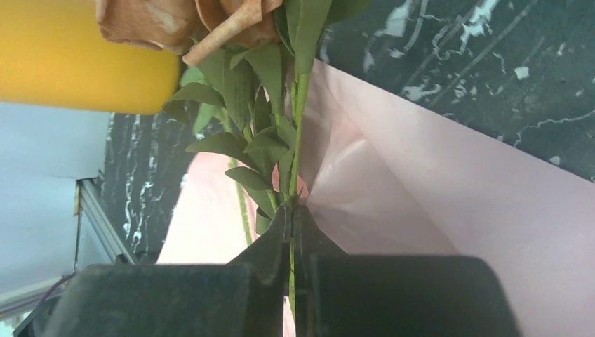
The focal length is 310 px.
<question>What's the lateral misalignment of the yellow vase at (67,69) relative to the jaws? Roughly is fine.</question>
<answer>I'd say 21 cm to the left.</answer>
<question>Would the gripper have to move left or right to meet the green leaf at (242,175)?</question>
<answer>I'm going with left.</answer>
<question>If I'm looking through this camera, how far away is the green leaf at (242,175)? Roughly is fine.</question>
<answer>Approximately 14 cm.</answer>
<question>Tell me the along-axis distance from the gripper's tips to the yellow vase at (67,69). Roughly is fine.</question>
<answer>17 cm more.</answer>
